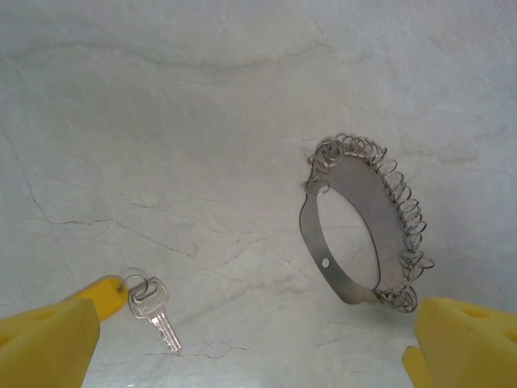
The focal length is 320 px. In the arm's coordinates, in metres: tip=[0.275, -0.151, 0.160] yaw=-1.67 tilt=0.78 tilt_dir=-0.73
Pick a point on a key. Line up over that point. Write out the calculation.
Key: at (153, 312)
Spot straight below the gripper: (151, 275)
Offset right in the picture ≈ 0.002 m
Offset up in the picture ≈ -0.024 m
Picture right, in the arm's axes = (cos(yaw), sin(yaw)) = (cos(-1.67), sin(-1.67)) = (-0.099, -0.995)
Picture up, in the arm's axes = (-sin(yaw), cos(yaw)) = (0.995, -0.099)
Move = offset right × picture right + offset up × picture up = 0.002 × (-0.099, -0.995) + (-0.024) × (0.995, -0.099) = (-0.024, 0.000) m
New position = tip + move = (0.275, -0.151) + (-0.024, 0.000) = (0.251, -0.151) m
Distance to move = √((-0.024)² + 0.000²) = 0.024 m
Lined up before moving (within 0.02 m)? 0.024 ≥ 0.02, so no
